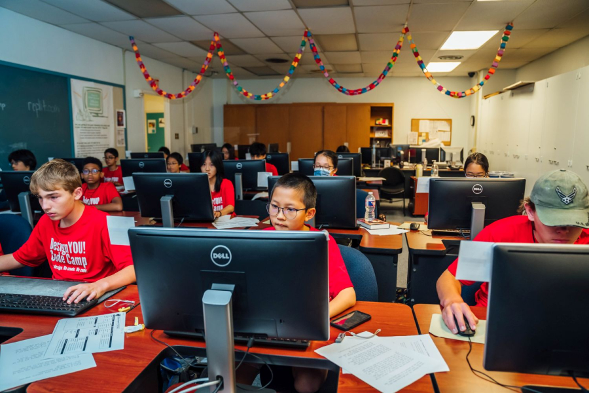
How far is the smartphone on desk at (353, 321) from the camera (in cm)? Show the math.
Edge pixels: (335, 327), (367, 313)
Physical span ≈ 12.3 cm
Span in pixels = sqrt((367 - 335)^2 + (327 - 313)^2) = 35 px
Focal length ≈ 400 px
Distance = focal length * physical span / span in pixels = 400 * 12.3 / 35 = 140.6 cm
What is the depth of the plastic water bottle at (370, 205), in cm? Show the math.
Edge pixels: (370, 191), (369, 221)
Physical span ≈ 24.0 cm
Span in pixels = sqrt((370 - 369)^2 + (221 - 191)^2) = 30 px
Distance = focal length * physical span / span in pixels = 400 * 24.0 / 30 = 320.0 cm
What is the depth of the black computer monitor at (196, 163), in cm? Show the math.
Edge pixels: (195, 152), (195, 172)
Physical span ≈ 30.0 cm
Span in pixels = 172 - 152 = 20 px
Distance = focal length * physical span / span in pixels = 400 * 30.0 / 20 = 600.0 cm
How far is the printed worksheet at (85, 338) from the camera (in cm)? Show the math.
Edge pixels: (50, 340), (124, 331)
Physical span ≈ 24.7 cm
Span in pixels = sqrt((124 - 50)^2 + (340 - 331)^2) = 75 px
Distance = focal length * physical span / span in pixels = 400 * 24.7 / 75 = 131.7 cm
